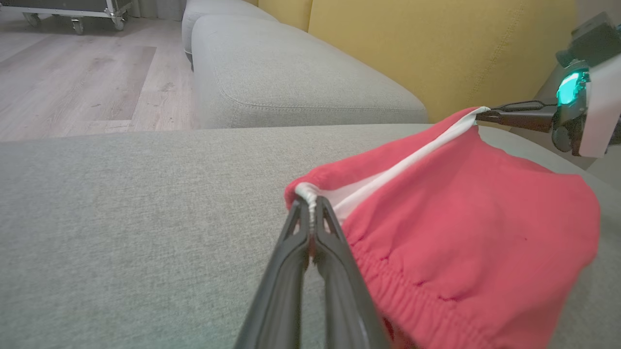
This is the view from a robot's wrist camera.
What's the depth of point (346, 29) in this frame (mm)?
1031mm.
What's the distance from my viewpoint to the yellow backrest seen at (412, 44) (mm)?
727mm.
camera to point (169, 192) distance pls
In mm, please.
170mm.
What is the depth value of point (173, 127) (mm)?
936mm.
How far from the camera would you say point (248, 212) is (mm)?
167mm.
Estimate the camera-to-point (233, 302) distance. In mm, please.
119mm.
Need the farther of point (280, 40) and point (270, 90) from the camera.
Point (280, 40).
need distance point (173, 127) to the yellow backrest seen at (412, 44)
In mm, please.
913mm.
